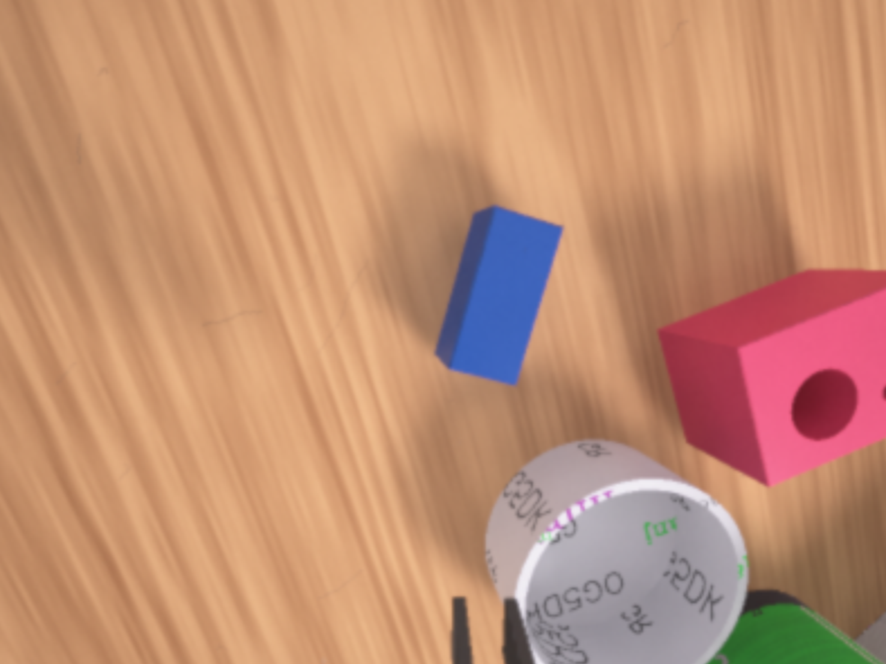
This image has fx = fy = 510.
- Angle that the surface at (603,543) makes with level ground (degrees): 0
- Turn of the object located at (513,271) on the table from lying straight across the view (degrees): 74
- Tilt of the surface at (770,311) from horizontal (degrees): 90
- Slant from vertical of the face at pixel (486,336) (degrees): 90
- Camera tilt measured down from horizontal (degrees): 77
